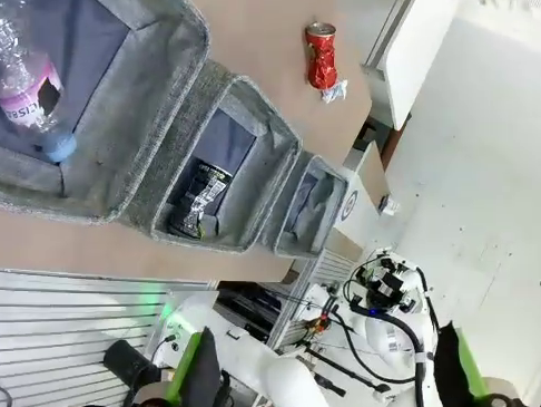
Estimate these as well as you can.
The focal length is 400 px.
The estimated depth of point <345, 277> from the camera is 8.9 feet.
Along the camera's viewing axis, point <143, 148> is 1.3 feet out.
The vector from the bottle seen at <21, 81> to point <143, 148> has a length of 0.5 feet.
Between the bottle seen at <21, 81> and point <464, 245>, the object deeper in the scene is point <464, 245>.
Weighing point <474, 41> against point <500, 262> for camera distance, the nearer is point <474, 41>.
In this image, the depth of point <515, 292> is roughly 9.9 feet.
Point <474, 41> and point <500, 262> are 6.5 feet apart.
